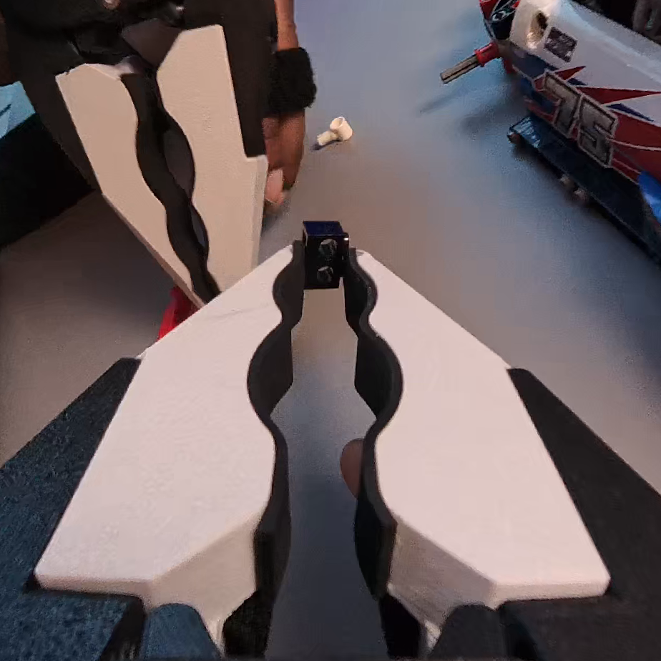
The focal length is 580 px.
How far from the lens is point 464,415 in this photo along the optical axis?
0.281ft

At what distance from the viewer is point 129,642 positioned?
6.1 centimetres

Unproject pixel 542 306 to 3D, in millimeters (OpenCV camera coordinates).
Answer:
(65, -8, 175)

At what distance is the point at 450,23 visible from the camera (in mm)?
265

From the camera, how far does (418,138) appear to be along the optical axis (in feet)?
0.781

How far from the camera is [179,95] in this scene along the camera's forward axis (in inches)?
7.16

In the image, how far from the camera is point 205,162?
18.9cm

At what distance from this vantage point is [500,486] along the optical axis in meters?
0.075

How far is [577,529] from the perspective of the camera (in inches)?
2.77

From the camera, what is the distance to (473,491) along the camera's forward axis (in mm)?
75
